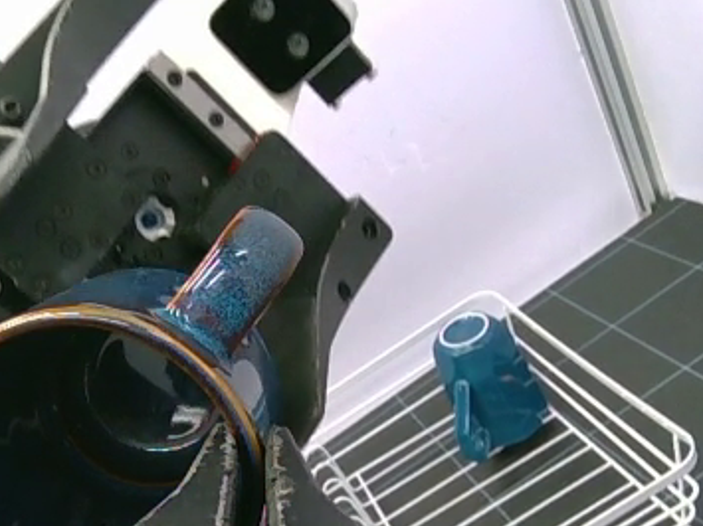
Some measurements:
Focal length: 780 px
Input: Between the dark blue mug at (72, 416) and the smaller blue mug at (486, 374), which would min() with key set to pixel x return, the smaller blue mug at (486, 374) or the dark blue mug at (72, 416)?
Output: the dark blue mug
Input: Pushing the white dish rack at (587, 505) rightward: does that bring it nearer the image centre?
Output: no
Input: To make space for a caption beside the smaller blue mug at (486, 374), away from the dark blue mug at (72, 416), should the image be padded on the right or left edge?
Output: right
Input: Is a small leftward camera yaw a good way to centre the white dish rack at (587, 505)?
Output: no
